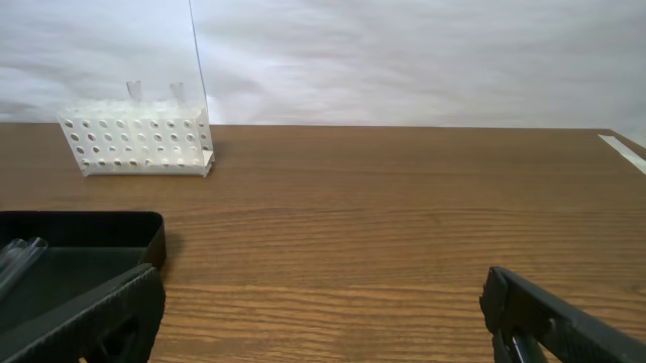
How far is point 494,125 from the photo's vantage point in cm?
63.2

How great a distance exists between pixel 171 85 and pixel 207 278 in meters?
0.402

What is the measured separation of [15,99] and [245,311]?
644 millimetres

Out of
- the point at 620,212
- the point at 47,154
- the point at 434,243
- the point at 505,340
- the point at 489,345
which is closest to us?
the point at 505,340

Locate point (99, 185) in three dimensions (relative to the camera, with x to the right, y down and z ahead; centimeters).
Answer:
(-30.5, 0.0, 44.5)

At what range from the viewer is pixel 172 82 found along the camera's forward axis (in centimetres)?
58.1

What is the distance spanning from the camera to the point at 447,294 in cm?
30.2

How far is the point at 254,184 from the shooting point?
454mm

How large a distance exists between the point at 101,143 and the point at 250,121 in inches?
9.96

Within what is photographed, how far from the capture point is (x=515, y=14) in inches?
20.54

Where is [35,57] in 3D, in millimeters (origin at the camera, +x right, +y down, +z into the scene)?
(-489, -216, 556)

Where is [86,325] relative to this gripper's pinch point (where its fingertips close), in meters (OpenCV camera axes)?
(-0.050, 0.000, -0.030)

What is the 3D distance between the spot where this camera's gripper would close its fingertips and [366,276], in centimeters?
23.3

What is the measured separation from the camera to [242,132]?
0.595 meters

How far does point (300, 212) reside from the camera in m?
0.404

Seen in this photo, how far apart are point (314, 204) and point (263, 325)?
177 mm

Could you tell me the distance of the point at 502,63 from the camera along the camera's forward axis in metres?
0.564

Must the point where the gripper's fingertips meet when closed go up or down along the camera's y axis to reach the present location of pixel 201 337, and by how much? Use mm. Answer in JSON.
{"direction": "down", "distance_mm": 93}

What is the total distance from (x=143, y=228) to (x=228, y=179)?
149mm

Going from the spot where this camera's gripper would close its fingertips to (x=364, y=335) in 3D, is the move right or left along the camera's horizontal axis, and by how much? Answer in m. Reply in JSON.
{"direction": "right", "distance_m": 0.033}

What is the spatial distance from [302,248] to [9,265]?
27.9 cm

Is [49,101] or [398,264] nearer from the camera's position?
[398,264]

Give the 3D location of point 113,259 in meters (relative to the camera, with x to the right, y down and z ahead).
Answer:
(-0.210, 0.075, 0.327)

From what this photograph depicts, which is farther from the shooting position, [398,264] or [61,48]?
[61,48]

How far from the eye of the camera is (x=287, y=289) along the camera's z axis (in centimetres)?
30.4

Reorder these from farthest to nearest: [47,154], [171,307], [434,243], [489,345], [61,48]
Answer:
1. [61,48]
2. [47,154]
3. [434,243]
4. [171,307]
5. [489,345]

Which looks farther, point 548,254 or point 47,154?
point 47,154
